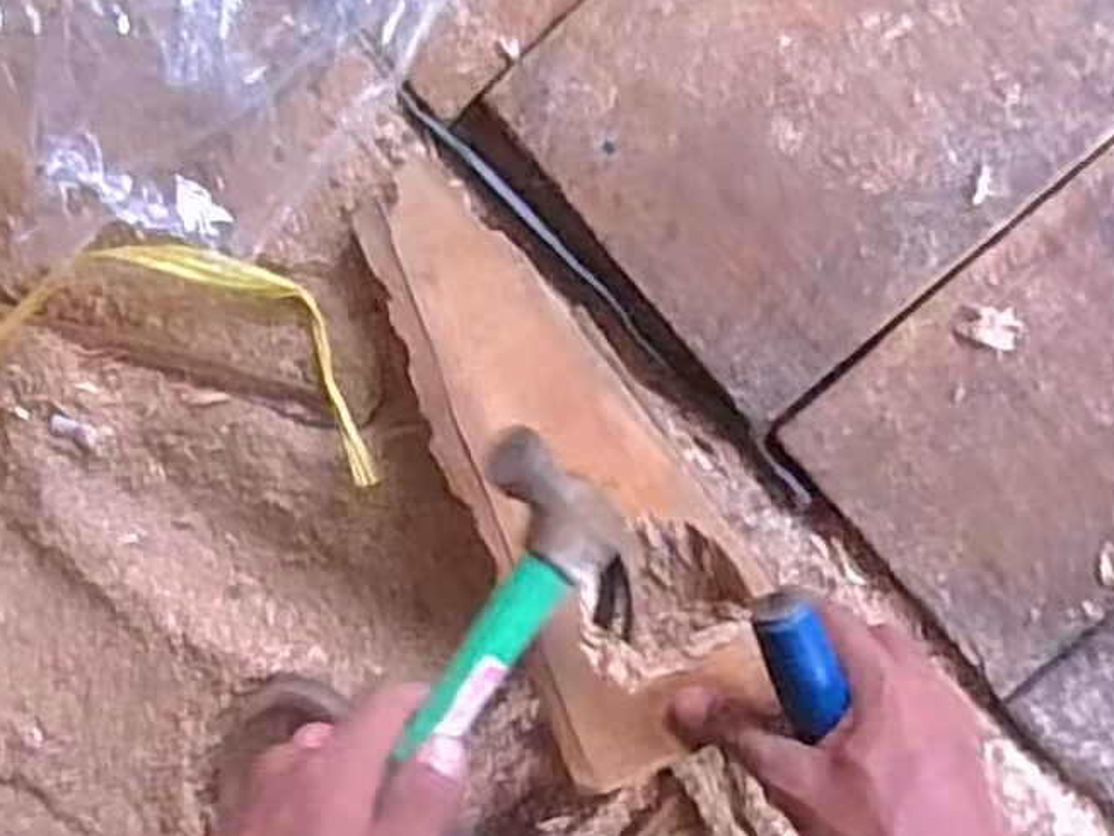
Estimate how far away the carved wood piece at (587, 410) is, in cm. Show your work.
Endpoints: (422, 158), (678, 761)
Real span ≈ 27.4 cm
Apparent span = √((678 − 422)² + (761 − 158)²) = 655 px
Focal length ≈ 1210 px
Distance from the camera = focal length × real span ÷ apparent span = 1210 × 27.4 ÷ 655 = 50.6 cm
